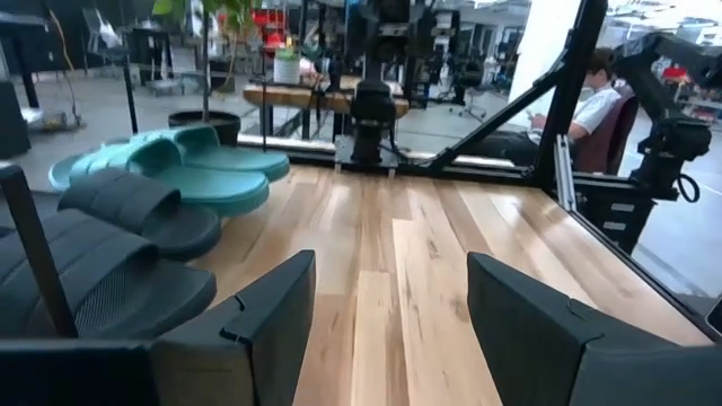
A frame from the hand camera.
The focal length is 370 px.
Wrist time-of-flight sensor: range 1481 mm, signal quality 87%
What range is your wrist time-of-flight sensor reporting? My wrist time-of-flight sensor reports a range of 1481 mm.
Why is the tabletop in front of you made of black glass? It isn't black glass; the tabletop is light wood planks.
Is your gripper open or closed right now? Open
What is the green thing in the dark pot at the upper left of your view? A potted plant
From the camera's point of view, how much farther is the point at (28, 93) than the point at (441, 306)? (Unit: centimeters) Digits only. 354.2
